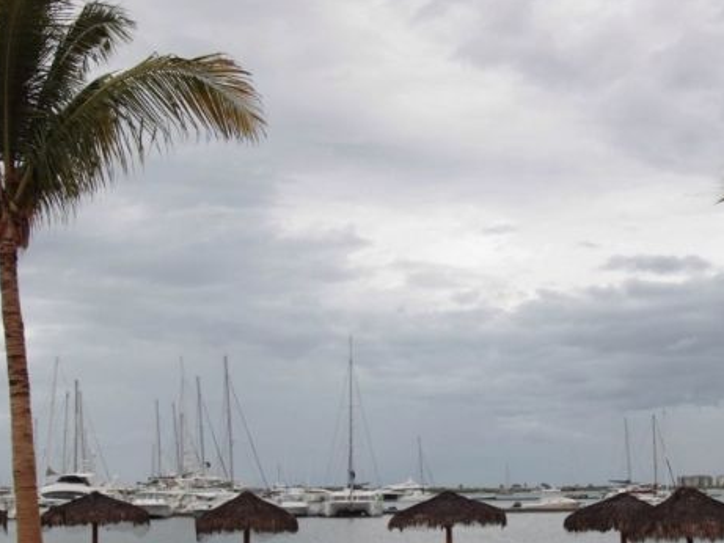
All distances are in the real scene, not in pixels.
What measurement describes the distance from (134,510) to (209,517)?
346cm

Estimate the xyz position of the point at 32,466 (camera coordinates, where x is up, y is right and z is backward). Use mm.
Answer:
(-2374, -3986, -15388)

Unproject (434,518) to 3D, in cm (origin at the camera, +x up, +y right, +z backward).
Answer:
(-657, 192, -3305)

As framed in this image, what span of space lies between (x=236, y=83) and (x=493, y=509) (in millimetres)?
22543

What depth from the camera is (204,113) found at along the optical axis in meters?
15.4

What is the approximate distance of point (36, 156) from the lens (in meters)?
15.4

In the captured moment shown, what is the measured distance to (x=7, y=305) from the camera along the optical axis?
15483 millimetres

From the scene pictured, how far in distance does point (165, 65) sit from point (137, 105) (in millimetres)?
607

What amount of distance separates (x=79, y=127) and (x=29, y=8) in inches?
58.2

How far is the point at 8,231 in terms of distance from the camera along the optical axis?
15418 mm

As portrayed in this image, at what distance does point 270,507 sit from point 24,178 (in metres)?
21.7

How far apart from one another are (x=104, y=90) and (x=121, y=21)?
3.21ft

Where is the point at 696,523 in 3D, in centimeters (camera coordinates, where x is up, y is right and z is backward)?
(-577, 766, -2818)

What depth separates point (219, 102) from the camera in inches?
602

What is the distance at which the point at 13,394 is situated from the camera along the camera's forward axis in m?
15.4

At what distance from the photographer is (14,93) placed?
15.4 m

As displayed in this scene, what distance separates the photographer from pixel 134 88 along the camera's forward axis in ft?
50.5

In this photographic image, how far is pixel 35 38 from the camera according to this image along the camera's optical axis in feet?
50.3
